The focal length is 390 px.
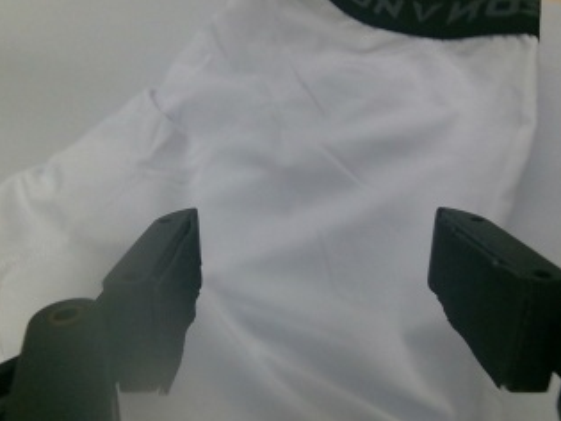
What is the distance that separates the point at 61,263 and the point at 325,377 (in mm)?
118

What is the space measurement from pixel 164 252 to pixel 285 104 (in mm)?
148

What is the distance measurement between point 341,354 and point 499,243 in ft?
0.266

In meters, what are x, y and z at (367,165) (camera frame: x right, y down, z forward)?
(0.042, -0.022, 0.186)

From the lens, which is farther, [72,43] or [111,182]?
[72,43]

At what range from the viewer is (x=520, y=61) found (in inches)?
8.66

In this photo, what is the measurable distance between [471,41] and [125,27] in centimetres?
21.0

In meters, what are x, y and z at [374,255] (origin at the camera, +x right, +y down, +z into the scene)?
(0.040, 0.019, 0.162)

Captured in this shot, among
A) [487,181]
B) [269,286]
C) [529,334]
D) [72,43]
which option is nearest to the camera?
[529,334]

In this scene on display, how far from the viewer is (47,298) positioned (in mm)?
156

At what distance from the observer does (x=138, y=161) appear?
0.190 meters

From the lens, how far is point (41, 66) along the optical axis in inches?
8.92

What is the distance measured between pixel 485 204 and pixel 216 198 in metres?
0.122

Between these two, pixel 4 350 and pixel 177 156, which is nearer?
pixel 4 350

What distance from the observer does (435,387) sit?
5.37 inches

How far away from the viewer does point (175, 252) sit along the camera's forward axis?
0.080 m

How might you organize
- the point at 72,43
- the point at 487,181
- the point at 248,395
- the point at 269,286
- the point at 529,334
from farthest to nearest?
the point at 72,43 → the point at 487,181 → the point at 269,286 → the point at 248,395 → the point at 529,334

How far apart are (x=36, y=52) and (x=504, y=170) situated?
0.886 feet

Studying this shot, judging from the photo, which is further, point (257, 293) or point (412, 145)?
point (412, 145)

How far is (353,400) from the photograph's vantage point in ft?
0.441

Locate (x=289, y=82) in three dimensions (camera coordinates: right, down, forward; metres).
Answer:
(0.005, -0.071, 0.216)

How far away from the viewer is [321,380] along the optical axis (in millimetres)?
137

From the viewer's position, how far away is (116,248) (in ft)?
0.543
